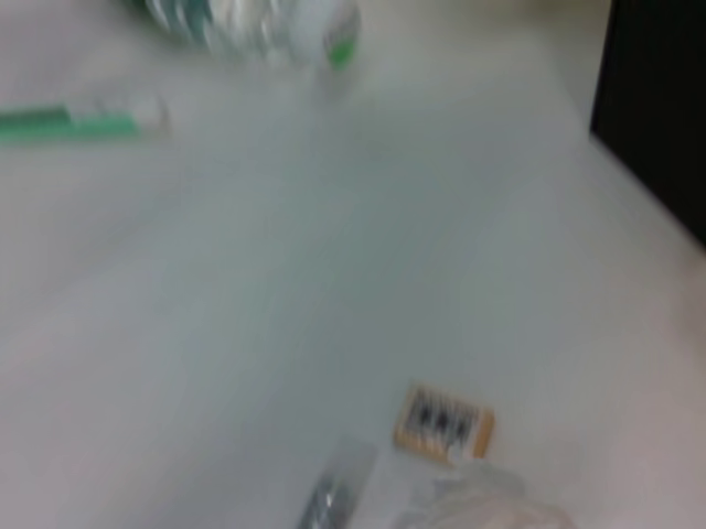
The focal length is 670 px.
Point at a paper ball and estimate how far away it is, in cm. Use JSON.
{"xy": [487, 504], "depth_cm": 23.5}
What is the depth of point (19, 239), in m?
0.33
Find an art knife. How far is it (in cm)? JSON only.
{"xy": [78, 122], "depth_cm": 33.1}
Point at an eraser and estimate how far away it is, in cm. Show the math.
Location: (444, 422)
Opposite edges: (400, 412), (488, 445)
Size in the image = √((488 - 400)² + (445 - 412)²) = 94 px
Real size ≈ 3.3 cm
Depth = focal length · real size / size in the image = 670 · 3.3 / 94 = 23.5 cm
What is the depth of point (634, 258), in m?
0.27
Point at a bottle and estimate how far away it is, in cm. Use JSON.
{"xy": [254, 17], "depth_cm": 30.7}
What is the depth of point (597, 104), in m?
0.27
